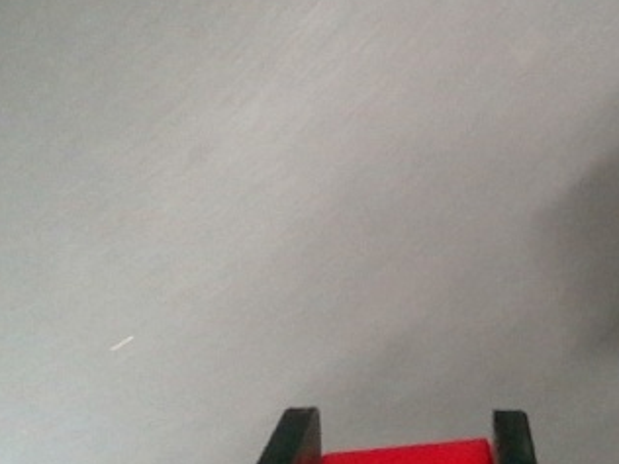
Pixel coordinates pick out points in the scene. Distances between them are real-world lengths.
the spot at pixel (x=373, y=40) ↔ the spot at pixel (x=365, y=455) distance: 11 cm.
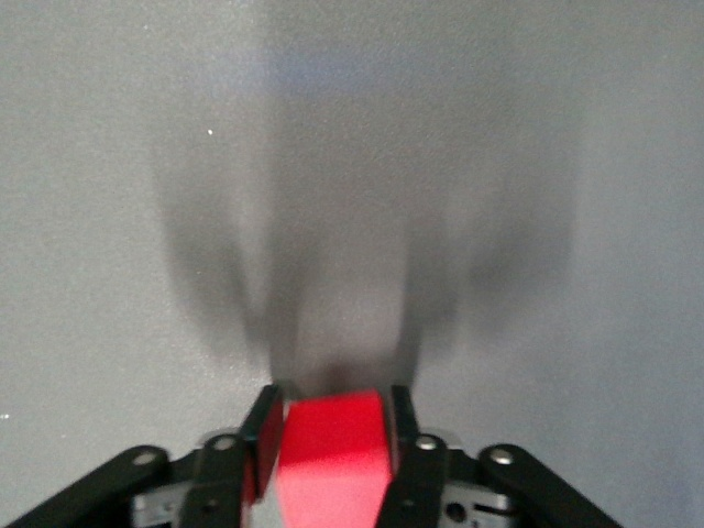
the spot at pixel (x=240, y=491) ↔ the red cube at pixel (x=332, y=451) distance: 4 cm.
